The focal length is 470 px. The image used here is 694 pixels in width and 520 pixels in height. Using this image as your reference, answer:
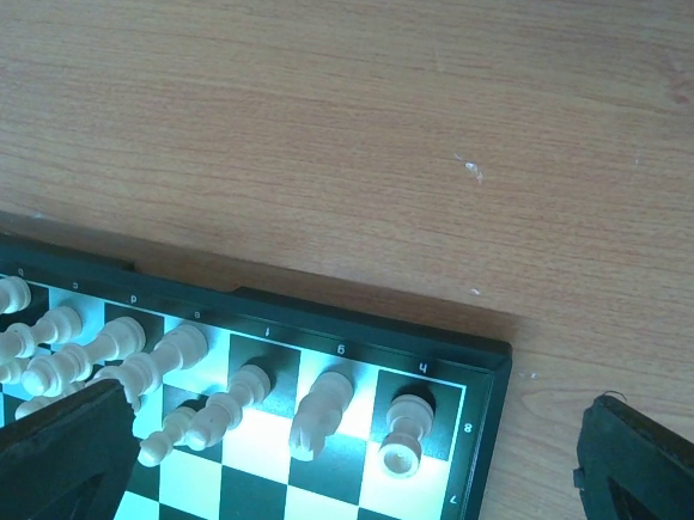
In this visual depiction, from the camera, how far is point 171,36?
0.630ft

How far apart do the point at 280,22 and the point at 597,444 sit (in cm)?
17.2

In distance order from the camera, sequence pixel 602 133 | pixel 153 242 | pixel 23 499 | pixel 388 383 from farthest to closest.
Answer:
pixel 153 242 > pixel 388 383 > pixel 602 133 > pixel 23 499

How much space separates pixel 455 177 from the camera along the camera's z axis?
0.172 metres

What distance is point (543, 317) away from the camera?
0.173m

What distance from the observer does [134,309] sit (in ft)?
0.673

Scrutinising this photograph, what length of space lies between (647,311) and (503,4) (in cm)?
11.8

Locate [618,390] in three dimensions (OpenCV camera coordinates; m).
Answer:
(0.100, 0.048, 0.171)

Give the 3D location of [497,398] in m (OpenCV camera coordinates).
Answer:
(0.054, 0.050, 0.169)

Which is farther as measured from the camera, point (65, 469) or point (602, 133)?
point (602, 133)

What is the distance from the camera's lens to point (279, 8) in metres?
0.177

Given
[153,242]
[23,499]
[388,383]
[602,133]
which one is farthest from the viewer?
[153,242]

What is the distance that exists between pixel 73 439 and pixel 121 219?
162 mm

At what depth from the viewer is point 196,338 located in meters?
0.193

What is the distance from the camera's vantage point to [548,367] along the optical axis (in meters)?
0.177

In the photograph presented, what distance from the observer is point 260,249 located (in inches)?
7.90

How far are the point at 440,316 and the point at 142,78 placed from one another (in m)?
0.161

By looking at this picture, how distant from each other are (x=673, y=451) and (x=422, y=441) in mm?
121

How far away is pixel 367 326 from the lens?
7.00 inches

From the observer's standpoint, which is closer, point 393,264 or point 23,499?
point 23,499

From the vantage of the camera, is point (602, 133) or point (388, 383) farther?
point (388, 383)

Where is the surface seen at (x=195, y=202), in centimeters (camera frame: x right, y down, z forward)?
(-6.6, -2.5, 20.5)

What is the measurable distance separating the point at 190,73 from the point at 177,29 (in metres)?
0.018
